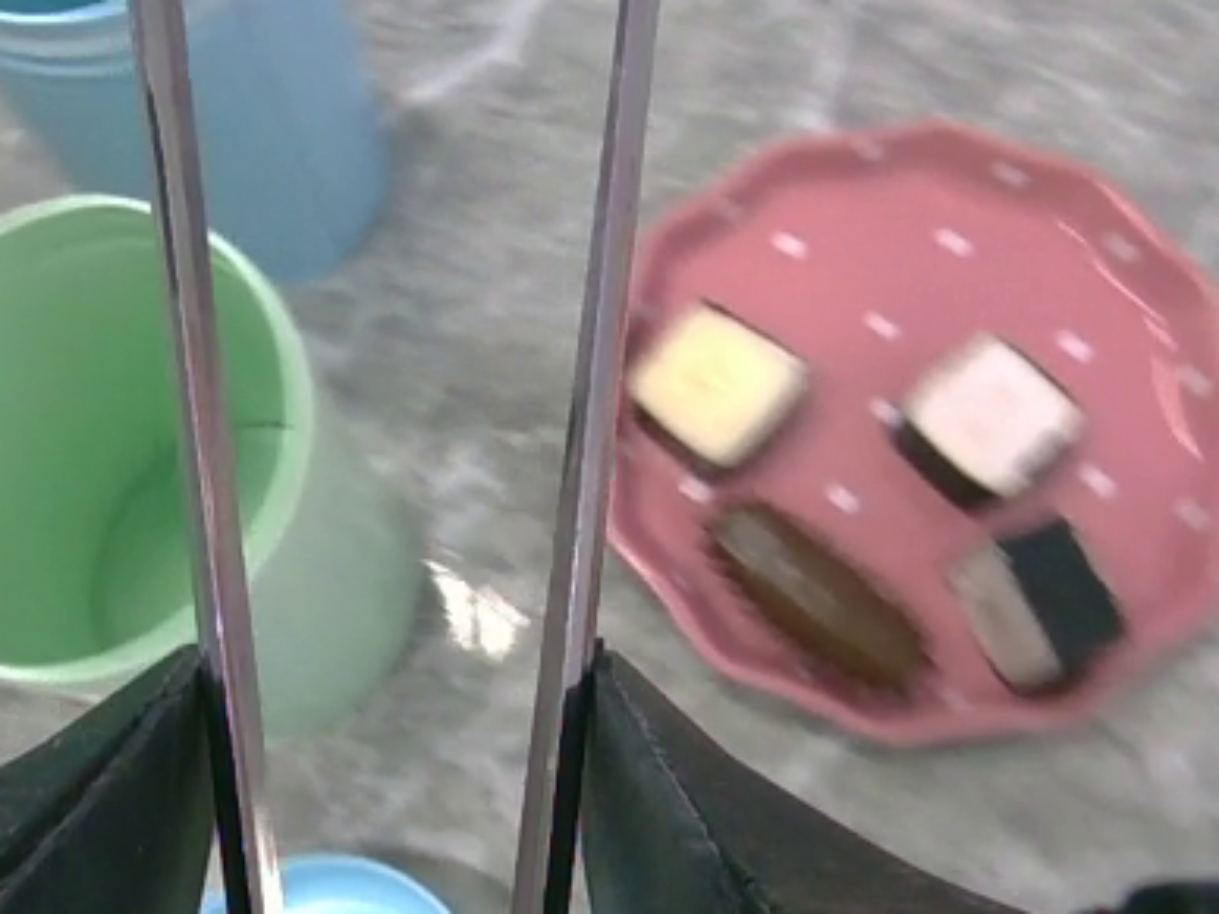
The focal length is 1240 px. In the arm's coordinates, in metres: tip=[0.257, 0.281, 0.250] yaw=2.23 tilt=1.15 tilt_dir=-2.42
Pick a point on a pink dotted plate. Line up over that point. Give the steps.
Pink dotted plate: pixel (865, 249)
Going straight down, the gripper lands at: (536, 793)
Offset right in the picture ≈ 0.111 m
Offset up in the picture ≈ 0.171 m
Picture right, in the arm's axes = (cos(yaw), sin(yaw)) = (cos(2.23), sin(2.23)) = (-0.612, 0.790)
Picture up, in the arm's axes = (-sin(yaw), cos(yaw)) = (-0.790, -0.612)
Move = offset right × picture right + offset up × picture up = 0.111 × (-0.612, 0.790) + 0.171 × (-0.790, -0.612) = (-0.203, -0.017) m
New position = tip + move = (0.257, 0.281) + (-0.203, -0.017) = (0.054, 0.264) m
Distance to move = √((-0.203)² + (-0.017)²) = 0.204 m
Lined up before moving (within 0.02 m)? 0.204 ≥ 0.02, so no
